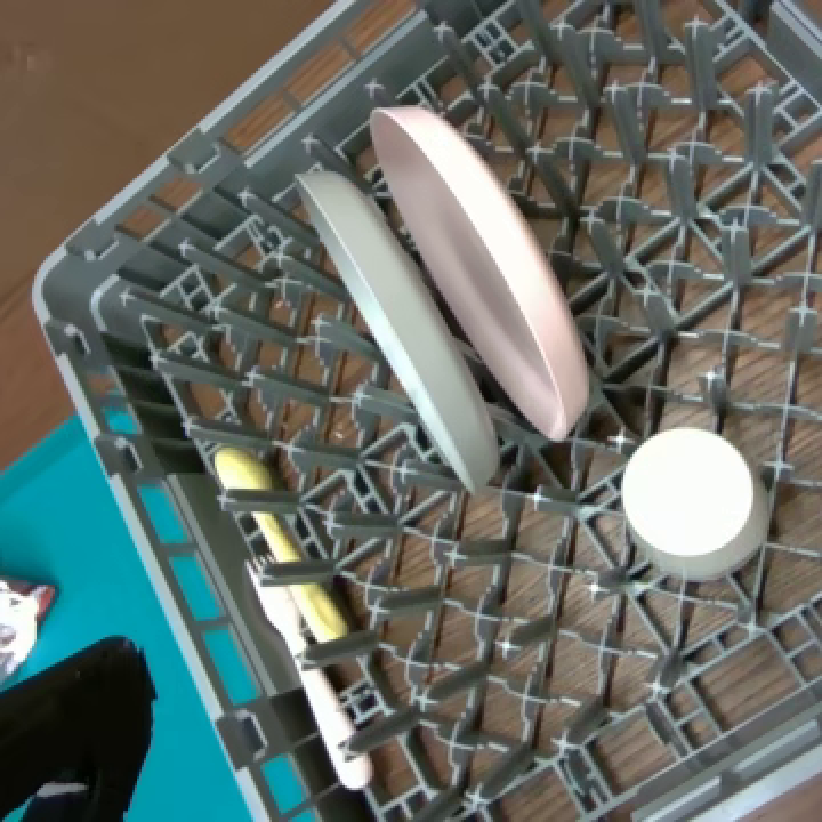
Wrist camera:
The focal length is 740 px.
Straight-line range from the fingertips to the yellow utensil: forty-four centimetres.
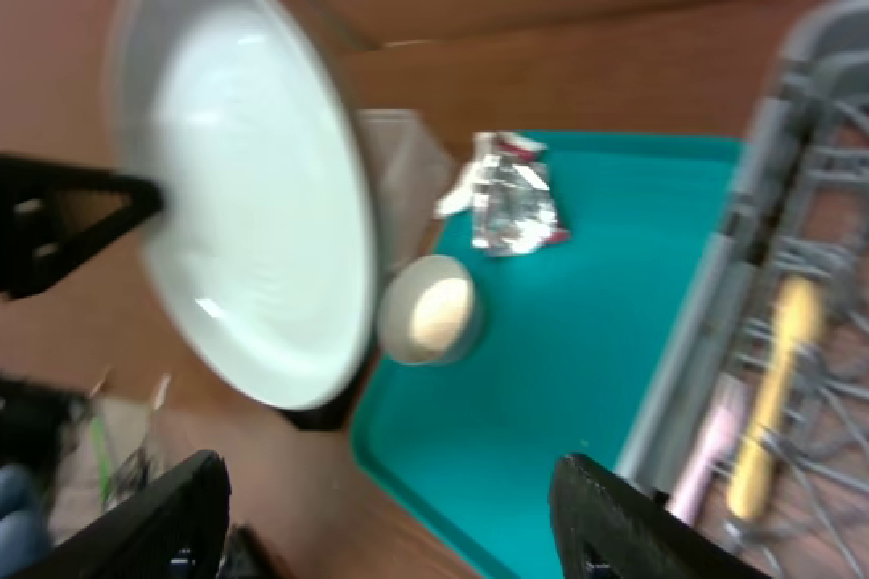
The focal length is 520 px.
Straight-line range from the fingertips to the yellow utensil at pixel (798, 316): thirty-five centimetres.
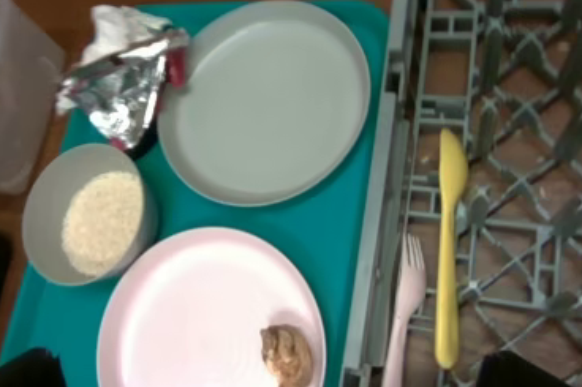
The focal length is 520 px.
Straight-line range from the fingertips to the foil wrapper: forty-one centimetres.
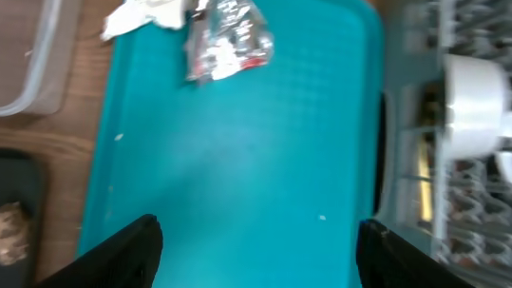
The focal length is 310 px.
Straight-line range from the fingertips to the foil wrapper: twenty-five centimetres.
